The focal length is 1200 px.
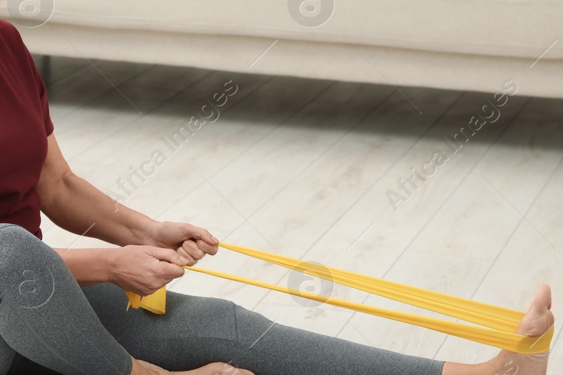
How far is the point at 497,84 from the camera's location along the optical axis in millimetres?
3163

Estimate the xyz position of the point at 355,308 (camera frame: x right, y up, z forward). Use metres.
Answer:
(0.11, -0.17, 1.73)

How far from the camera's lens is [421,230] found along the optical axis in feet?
8.80

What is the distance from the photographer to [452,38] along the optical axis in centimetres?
311

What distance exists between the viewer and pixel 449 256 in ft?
8.37

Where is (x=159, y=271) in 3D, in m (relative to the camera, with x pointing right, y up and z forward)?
(-0.17, -0.12, 1.66)

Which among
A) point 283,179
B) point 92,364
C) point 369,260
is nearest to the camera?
point 92,364

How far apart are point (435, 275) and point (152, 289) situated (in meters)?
0.92

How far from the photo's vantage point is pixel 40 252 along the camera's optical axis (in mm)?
1585

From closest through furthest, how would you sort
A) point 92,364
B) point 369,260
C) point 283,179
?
point 92,364
point 369,260
point 283,179

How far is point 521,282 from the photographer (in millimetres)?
2431

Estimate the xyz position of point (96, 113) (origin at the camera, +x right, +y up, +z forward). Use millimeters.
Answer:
(-546, 217, 3506)

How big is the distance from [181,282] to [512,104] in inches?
65.0

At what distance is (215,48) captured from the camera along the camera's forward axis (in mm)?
3323

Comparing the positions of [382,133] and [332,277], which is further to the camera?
[382,133]

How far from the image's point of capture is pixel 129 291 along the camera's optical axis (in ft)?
5.67

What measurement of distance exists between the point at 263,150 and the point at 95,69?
1026 mm

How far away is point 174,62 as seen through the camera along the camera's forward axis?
3.36m

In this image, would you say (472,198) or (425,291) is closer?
(425,291)

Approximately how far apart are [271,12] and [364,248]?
2.90ft

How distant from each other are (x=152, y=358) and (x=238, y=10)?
5.14 ft

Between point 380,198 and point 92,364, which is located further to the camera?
point 380,198

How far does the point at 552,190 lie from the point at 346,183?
50cm
